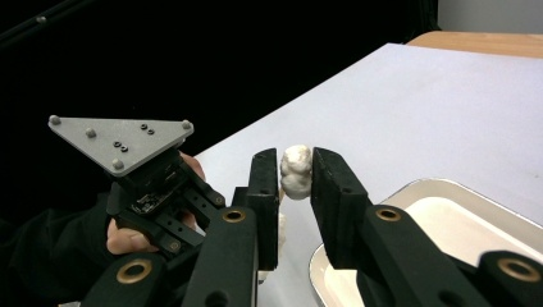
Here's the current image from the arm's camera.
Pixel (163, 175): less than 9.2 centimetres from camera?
no

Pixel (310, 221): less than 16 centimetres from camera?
no

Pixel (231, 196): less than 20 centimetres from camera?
no

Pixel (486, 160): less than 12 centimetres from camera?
no

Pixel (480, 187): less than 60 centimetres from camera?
yes

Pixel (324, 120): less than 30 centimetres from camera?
no

